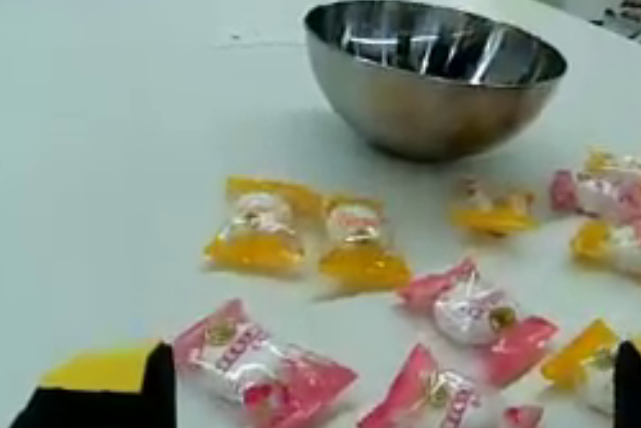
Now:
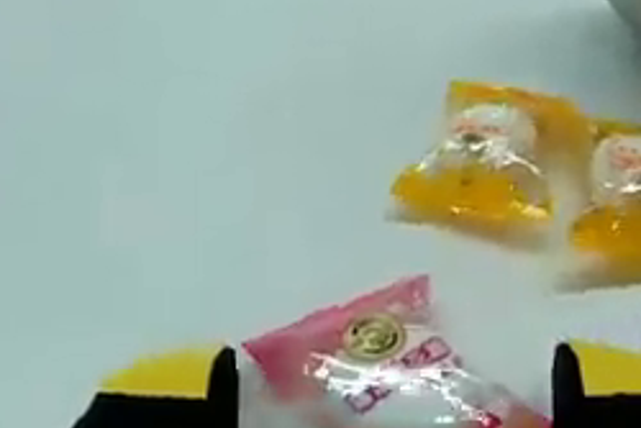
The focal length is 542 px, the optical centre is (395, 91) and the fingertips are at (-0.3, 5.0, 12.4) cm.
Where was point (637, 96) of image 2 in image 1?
[358, 174]
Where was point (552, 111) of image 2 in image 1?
[298, 194]
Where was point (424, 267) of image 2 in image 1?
[235, 294]
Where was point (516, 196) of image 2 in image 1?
[283, 248]
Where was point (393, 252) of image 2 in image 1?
[207, 288]
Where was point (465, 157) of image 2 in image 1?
[248, 228]
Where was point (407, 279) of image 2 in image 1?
[229, 301]
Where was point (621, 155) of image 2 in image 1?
[345, 218]
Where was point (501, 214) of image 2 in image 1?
[275, 260]
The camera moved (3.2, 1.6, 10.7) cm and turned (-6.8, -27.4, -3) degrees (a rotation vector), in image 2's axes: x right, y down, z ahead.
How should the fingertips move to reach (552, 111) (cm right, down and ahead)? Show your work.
In image 1: (298, 194)
Lens distortion: too large to triangulate
Depth by eye ≈ 20.6 cm
Right of the camera = (x - centre x) × depth / focal length = (552 - 395) × 20.6 / 542 = 6.0 cm
Down from the camera = (y - centre y) × depth / focal length = (111 - 91) × 20.6 / 542 = 0.8 cm
From the fingertips = (right, down, depth) - fingertips = (6.0, 0.8, 20.6) - (-0.3, 5.0, 12.4) = (6.3, -4.2, 8.2) cm
Between the fingers? no
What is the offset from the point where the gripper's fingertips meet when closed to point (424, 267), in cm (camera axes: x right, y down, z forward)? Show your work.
In image 1: (235, 294)
Lens distortion: too large to triangulate
Depth by eye ≈ 15.8 cm
Right of the camera ≈ 0.9 cm
Down from the camera ≈ 5.3 cm
From the fingertips = (right, down, depth) - fingertips = (0.9, 5.3, 15.8) - (-0.3, 5.0, 12.4) = (1.2, 0.3, 3.4) cm
Between the fingers? no
